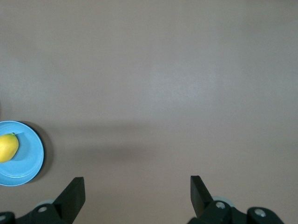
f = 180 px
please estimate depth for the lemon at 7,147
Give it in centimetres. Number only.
51
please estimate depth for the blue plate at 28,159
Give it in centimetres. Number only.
54
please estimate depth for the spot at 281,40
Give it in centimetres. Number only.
54
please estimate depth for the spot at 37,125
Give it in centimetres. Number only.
55
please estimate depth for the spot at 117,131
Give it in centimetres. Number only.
55
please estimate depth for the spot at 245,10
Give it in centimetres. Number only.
53
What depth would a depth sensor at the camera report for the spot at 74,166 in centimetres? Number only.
56
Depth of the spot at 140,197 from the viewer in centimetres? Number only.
56
